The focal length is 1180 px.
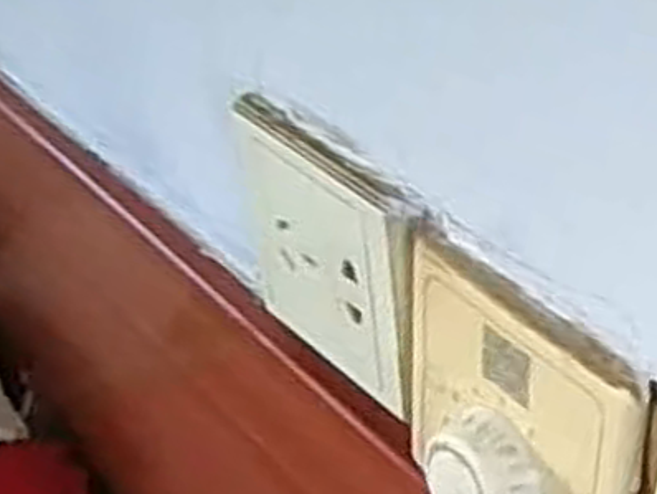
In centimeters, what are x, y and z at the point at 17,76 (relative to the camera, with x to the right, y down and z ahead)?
(-14.7, -8.0, 61.6)

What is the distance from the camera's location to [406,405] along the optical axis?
0.364m

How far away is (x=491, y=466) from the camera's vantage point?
313mm

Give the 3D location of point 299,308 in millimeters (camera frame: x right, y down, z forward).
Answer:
(-9, 21, 409)

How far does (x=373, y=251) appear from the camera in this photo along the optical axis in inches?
13.79

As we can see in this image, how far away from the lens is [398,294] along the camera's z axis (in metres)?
0.348

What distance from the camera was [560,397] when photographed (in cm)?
29.4

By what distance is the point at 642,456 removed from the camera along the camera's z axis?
0.945 ft

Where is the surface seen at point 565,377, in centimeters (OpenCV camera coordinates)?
(5.9, 3.2, 28.9)

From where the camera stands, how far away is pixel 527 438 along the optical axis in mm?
311

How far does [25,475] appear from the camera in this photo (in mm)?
832

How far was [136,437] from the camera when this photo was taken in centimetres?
81.1

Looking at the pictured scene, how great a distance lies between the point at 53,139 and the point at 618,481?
34.3cm
